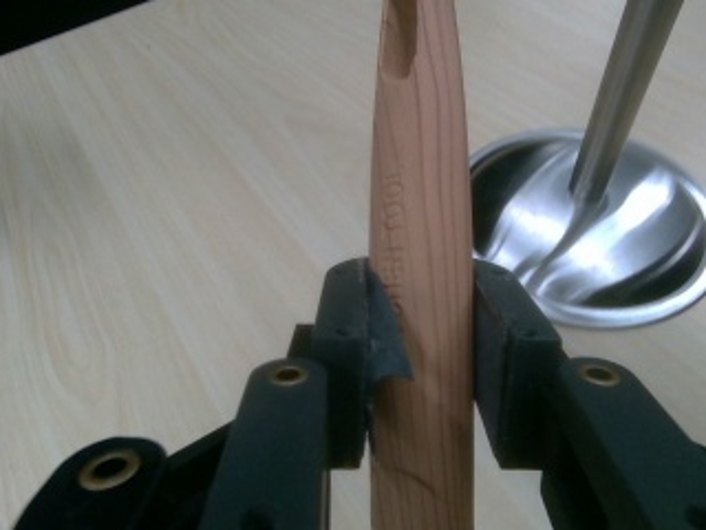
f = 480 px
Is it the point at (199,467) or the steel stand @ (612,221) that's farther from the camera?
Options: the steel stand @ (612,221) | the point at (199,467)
the steel stand @ (612,221)
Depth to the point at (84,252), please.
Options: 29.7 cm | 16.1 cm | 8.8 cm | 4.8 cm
29.7 cm
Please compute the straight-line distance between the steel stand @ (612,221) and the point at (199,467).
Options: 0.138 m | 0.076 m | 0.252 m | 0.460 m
0.252 m
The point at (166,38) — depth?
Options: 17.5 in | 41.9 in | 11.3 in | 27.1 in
17.5 in
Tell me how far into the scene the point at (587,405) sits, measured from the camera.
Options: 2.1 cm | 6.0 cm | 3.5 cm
6.0 cm
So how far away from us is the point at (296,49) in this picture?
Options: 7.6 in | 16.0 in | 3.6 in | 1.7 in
16.0 in
